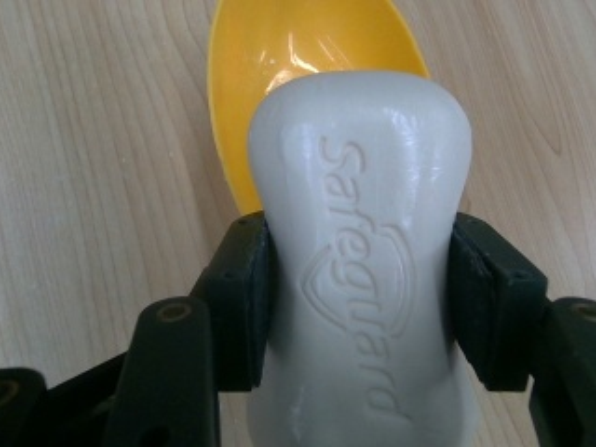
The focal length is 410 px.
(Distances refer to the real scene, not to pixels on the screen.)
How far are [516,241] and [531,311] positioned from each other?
14.1 cm

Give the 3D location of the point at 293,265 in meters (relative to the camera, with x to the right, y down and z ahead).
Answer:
(-0.001, 0.009, 0.084)

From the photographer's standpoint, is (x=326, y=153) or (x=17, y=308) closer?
(x=326, y=153)

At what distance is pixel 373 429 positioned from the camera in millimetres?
81

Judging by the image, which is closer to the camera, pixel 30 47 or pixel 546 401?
pixel 546 401

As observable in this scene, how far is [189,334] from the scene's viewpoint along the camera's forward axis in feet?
0.21

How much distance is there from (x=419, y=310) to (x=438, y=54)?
168 millimetres

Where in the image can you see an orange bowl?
(302, 56)

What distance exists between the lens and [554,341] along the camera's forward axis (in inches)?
2.49

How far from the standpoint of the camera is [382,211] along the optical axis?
7.9 centimetres

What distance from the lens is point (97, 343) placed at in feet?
0.54

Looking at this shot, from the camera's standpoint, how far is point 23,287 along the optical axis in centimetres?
16.6

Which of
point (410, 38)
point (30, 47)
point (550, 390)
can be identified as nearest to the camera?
point (550, 390)

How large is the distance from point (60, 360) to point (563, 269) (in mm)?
229

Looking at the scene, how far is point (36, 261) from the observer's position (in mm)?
168

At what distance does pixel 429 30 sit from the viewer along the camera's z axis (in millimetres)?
205

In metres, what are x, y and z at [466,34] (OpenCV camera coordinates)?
(0.089, -0.100, 0.207)

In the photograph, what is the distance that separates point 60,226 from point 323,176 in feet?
0.45
